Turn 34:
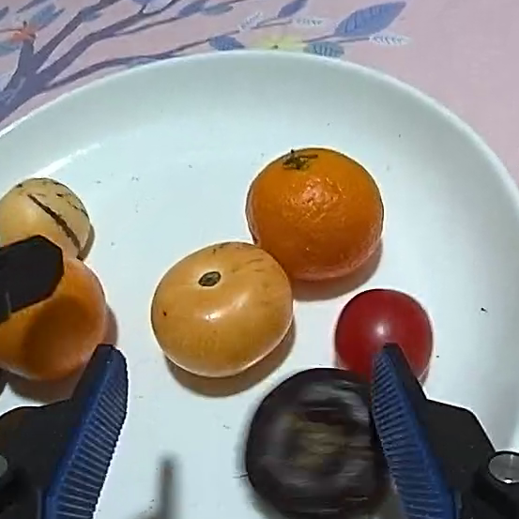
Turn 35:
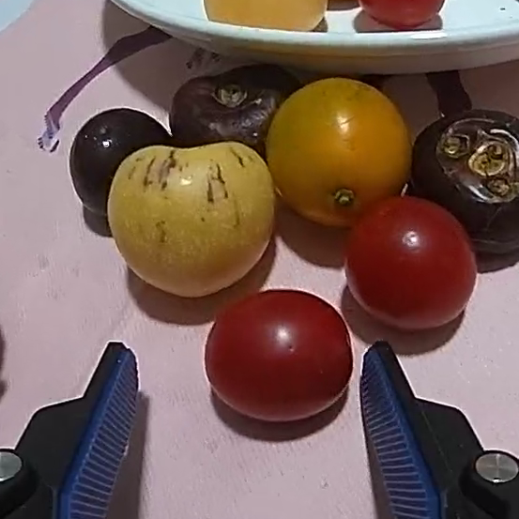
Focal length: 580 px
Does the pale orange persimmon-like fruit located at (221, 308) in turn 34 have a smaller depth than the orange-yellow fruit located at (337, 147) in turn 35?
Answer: nope
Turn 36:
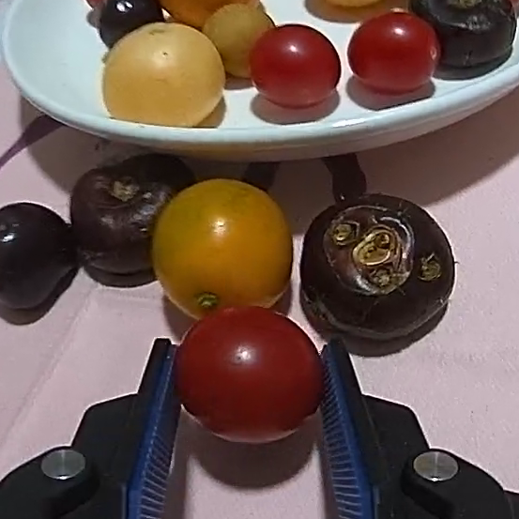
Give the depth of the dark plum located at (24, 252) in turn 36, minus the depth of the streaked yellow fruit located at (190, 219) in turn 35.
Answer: 3.4 centimeters
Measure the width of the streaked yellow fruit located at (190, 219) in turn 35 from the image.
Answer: 4.0 centimeters
